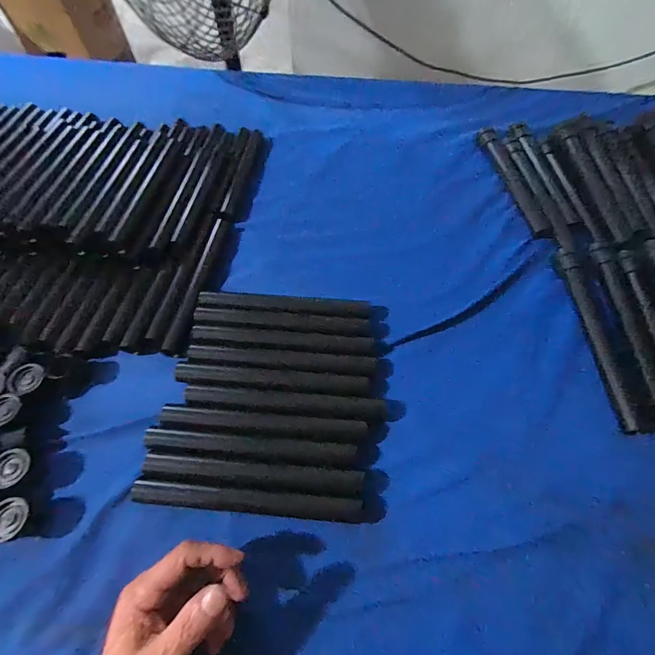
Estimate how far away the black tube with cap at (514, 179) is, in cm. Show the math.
Opposite edges: (482, 131), (547, 237)
Actual size ≈ 20.3 cm
Apparent size = √((547 − 482)² + (237 − 131)²) = 124 px
Focal length ≈ 350 px
Distance = focal length × actual size ÷ apparent size = 350 × 20.3 ÷ 124 = 57.3 cm
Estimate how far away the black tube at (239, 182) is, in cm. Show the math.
Opposite edges: (260, 131), (226, 220)
Actual size ≈ 16.3 cm
Apparent size = √((260 − 226)² + (220 − 131)²) = 95 px
Distance = focal length × actual size ÷ apparent size = 350 × 16.3 ÷ 95 = 60.1 cm
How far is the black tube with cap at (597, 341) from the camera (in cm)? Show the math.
Opposite edges: (561, 250), (636, 433)
Actual size ≈ 24.4 cm
Apparent size = √((636 − 561)² + (433 − 250)²) = 198 px
Distance = focal length × actual size ÷ apparent size = 350 × 24.4 ÷ 198 = 43.1 cm
